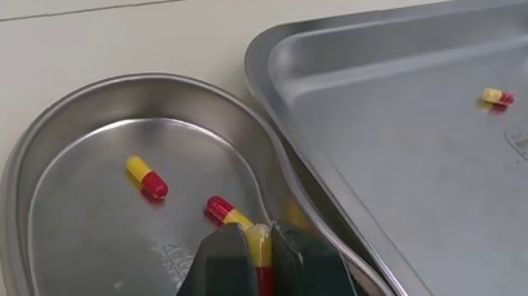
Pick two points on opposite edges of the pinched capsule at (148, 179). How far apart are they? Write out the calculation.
Physical span ≈ 2.2 cm
Edges: (128, 158), (164, 197)
Span in the image = √((164 − 128)² + (197 − 158)²) = 53 px
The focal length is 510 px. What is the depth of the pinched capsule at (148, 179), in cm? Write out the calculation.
Depth = focal length × physical span ÷ span in the image = 510 × 2.2 ÷ 53 = 21.2 cm
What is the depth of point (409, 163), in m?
0.25
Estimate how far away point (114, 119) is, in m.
0.21
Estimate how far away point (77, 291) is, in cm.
17.1
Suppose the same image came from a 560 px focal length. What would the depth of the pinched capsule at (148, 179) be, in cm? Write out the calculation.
Depth = focal length × physical span ÷ span in the image = 560 × 2.2 ÷ 53 = 23.2 cm
